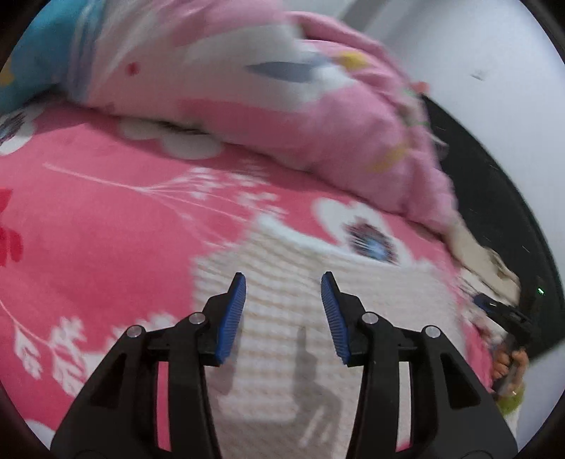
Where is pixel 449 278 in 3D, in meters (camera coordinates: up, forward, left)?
(-0.152, 0.472, -0.473)

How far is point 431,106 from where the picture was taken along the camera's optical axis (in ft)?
3.40

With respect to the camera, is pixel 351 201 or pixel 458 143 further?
pixel 458 143

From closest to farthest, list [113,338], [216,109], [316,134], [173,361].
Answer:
[173,361]
[113,338]
[216,109]
[316,134]

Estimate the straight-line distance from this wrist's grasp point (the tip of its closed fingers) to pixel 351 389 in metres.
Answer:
0.14

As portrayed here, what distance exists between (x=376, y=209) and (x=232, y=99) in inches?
14.58

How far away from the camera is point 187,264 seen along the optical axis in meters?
0.19

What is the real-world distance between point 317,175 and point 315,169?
1.5cm

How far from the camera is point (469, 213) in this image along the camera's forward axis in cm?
73.3

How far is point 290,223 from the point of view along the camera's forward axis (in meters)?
0.30

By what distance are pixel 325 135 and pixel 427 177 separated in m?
0.28

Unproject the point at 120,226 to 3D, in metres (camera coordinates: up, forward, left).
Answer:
(-0.002, 0.176, 0.167)

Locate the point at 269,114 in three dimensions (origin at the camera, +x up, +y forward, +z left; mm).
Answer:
(144, 258, 18)

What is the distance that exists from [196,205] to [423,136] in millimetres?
469

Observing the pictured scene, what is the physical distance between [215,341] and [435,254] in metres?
0.61

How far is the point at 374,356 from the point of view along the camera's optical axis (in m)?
0.06

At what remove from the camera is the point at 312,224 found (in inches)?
12.82

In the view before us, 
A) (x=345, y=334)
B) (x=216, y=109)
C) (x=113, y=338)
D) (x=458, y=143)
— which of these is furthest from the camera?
(x=458, y=143)

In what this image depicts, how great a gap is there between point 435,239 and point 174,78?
0.73m

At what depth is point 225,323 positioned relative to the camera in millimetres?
77

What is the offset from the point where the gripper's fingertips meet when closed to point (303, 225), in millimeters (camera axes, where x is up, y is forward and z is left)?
(34, 184, -28)

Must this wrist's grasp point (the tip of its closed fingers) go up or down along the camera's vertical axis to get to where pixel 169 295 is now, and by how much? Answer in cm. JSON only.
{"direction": "down", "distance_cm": 2.8}

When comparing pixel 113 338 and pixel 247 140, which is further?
pixel 247 140

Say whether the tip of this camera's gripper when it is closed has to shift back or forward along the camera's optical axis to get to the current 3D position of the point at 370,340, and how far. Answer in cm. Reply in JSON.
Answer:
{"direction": "back", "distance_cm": 6.4}

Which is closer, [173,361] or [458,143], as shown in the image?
[173,361]

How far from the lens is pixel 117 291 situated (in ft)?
0.47

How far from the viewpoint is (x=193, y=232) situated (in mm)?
221
